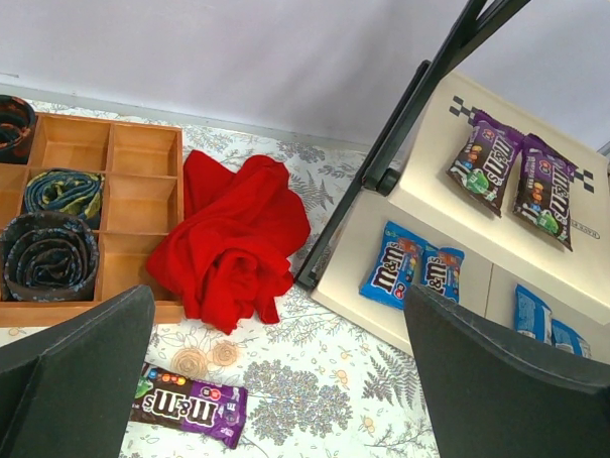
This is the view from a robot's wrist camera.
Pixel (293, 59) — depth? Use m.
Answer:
0.623
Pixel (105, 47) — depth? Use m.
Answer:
0.575
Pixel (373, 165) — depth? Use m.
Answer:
0.392
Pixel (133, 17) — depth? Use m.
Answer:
0.545
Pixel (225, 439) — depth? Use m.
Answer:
0.420
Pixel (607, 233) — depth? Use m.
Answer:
0.447
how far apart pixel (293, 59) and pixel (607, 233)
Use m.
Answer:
0.443
